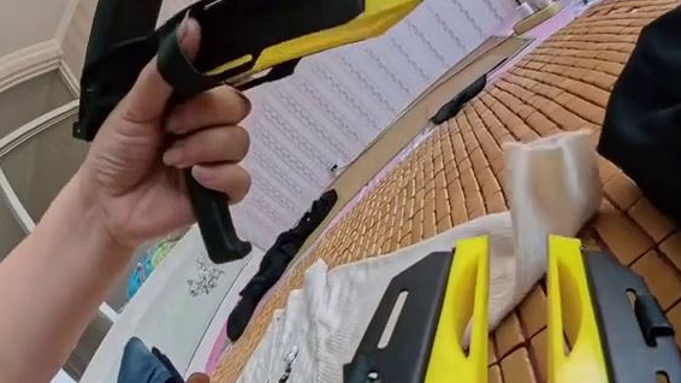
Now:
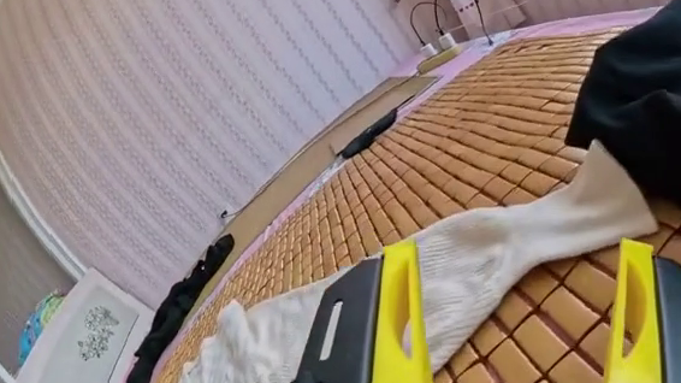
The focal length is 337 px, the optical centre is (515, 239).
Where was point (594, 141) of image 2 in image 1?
[616, 158]
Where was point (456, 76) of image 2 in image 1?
[546, 40]
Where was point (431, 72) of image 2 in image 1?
[526, 34]
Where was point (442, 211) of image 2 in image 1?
[489, 203]
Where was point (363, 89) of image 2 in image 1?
[467, 48]
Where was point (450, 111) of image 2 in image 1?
[529, 82]
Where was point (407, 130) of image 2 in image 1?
[489, 100]
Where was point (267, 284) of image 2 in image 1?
[350, 247]
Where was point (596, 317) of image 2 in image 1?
hidden
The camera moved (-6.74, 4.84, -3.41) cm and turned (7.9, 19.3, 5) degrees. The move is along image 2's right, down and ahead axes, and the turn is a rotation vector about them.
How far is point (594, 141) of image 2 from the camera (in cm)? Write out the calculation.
Same point in image 1: (616, 158)
Lens distortion: small
With the camera's turn undone = (616, 158) rotated by (-7.9, -19.3, -5) degrees = (494, 205)
Parallax in x = 494 - 594 = -100 px
Pixels from centre = 494 - 515 = -21 px
Depth = (focal length × move right - pixels from centre × move ahead) / parallax = (337 × (-6.74) - (-21) × (-3.41)) / (-100) = (-2271.38 - 71.61) / (-100) = -2342.99 / (-100) = 23.4 cm
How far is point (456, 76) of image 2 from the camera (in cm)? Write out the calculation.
Same point in image 1: (546, 40)
Lens distortion: too large to triangulate
Depth by eye ≈ 81.1 cm
